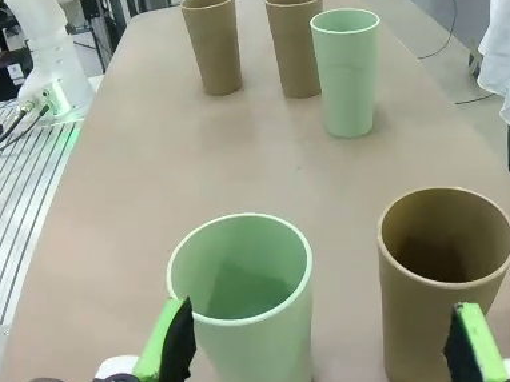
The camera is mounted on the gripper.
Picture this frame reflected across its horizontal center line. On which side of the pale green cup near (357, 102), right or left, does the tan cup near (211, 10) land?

left

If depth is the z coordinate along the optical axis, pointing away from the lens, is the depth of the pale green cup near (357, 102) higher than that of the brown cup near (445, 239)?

yes

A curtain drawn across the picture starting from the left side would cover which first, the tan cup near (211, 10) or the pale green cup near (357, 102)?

the tan cup

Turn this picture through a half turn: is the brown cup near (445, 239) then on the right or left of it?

left

